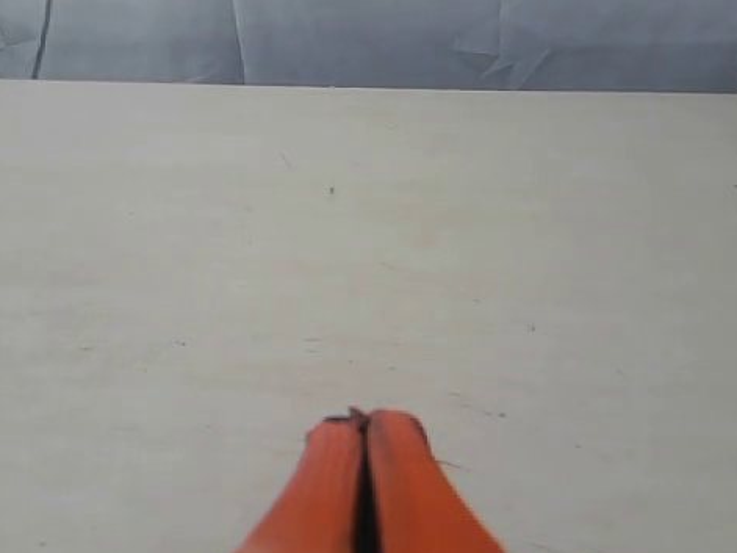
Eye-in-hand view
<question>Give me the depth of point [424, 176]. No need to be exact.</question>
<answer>roughly 543 mm</answer>
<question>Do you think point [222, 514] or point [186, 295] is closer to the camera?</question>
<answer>point [222, 514]</answer>
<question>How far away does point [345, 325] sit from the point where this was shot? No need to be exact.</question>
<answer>roughly 414 mm</answer>
